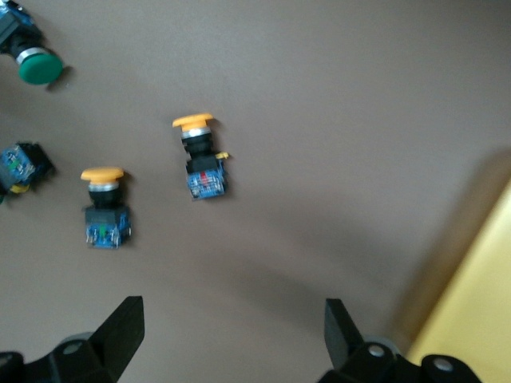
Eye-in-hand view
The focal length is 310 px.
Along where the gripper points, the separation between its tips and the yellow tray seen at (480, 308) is 14.1 centimeters.
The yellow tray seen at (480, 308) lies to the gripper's right.
